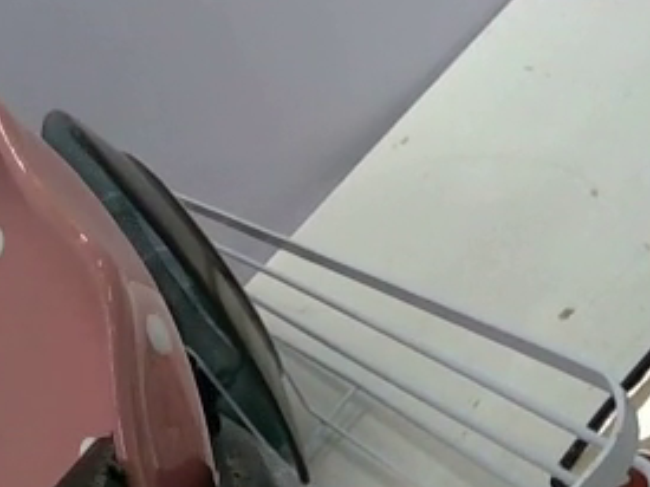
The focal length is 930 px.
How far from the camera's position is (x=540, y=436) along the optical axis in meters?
0.38

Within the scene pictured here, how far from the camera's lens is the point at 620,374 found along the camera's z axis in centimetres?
37.3

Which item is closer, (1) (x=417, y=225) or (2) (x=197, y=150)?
(1) (x=417, y=225)

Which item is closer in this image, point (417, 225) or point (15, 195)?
point (15, 195)

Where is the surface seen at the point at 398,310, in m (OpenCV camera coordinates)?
(0.037, 0.035, 0.484)

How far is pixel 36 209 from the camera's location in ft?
0.54

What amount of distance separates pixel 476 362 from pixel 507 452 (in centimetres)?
5.6

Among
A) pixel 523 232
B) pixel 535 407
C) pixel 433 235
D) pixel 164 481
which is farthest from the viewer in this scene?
pixel 433 235

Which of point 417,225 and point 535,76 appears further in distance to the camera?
point 535,76

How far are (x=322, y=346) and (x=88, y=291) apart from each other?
1.155ft

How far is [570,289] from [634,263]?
28 millimetres

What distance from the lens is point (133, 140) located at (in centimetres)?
54.9

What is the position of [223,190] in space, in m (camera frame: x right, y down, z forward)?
(-0.064, -0.032, 0.582)

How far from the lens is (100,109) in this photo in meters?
0.54

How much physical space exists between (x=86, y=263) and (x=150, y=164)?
0.42 m

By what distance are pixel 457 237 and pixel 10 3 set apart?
0.27m

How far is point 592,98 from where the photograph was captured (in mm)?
516

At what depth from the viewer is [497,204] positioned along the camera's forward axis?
500mm

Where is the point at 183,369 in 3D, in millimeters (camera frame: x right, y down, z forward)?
(-22, 19, 139)

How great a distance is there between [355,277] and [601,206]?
0.444 feet

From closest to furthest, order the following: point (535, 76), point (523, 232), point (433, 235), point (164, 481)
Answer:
point (164, 481)
point (523, 232)
point (433, 235)
point (535, 76)

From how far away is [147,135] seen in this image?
0.55 m

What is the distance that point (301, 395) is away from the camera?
1.563ft
